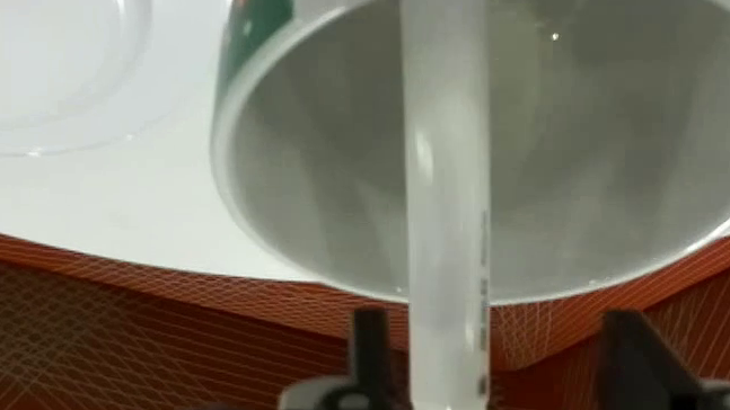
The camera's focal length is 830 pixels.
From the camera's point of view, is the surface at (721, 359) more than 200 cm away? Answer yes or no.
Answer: No.
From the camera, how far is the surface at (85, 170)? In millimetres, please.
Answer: About 329 mm.
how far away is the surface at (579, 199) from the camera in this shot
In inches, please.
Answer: About 9.0 in.
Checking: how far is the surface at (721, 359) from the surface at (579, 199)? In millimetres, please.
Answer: About 883 mm.
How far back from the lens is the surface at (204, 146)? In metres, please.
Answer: About 0.314 m.
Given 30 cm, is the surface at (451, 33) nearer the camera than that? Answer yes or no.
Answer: Yes.
